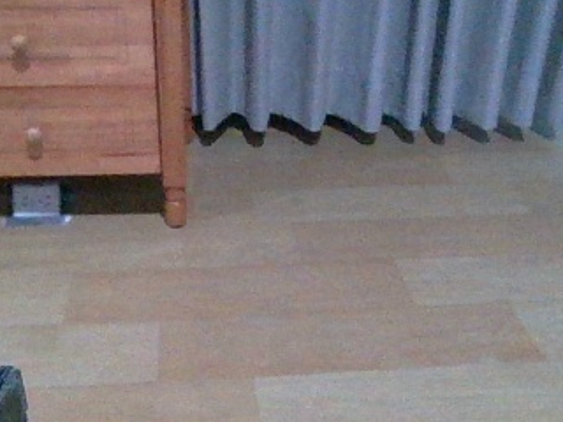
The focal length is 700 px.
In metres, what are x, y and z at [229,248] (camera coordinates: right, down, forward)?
(-0.087, 0.064, 1.162)

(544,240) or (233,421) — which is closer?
(233,421)

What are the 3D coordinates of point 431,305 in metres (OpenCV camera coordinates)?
(0.225, 0.142, 1.063)

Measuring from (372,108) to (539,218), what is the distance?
1.296ft

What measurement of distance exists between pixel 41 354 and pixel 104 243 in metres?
0.275

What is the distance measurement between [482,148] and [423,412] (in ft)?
2.591

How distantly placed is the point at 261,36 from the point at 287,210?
1.077ft

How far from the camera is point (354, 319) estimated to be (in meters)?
1.027

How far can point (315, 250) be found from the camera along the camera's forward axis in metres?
1.175

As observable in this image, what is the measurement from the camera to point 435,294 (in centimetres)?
108.4

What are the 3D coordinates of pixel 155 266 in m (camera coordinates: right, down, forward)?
(-0.202, 0.089, 1.114)

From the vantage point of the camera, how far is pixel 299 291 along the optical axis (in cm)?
107.9

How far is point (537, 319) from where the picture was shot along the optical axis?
1.044 m

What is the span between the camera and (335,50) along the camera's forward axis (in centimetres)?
139.2

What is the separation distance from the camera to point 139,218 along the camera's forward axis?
1.231 metres

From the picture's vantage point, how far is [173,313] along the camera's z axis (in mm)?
1014

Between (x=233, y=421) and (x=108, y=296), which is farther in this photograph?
(x=108, y=296)

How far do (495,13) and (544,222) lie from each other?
1.341ft

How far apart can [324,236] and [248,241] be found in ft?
0.433

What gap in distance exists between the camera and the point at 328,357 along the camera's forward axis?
0.955 m
